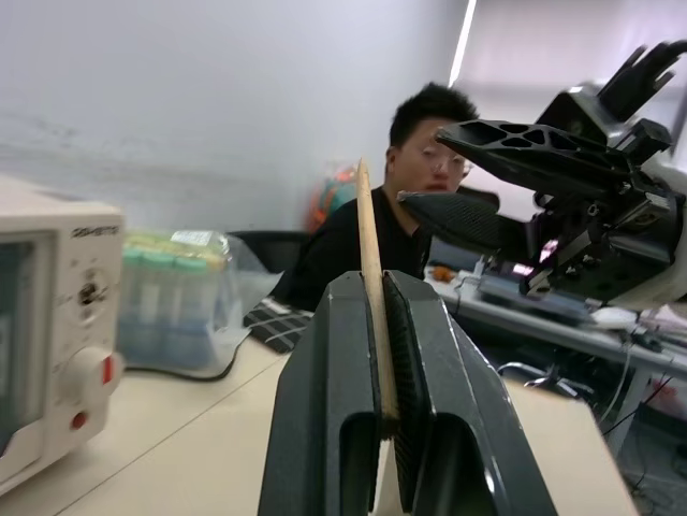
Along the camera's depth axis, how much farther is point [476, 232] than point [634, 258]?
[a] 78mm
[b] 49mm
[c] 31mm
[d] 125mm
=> [c]
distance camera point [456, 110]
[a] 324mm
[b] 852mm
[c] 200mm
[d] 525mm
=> [b]
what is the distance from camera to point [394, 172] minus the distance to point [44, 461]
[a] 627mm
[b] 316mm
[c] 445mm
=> [a]
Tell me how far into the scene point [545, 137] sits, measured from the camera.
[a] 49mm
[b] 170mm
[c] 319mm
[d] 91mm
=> [b]
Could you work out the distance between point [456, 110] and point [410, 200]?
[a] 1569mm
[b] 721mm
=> [b]
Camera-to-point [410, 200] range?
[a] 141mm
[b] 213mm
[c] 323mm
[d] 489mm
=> [b]
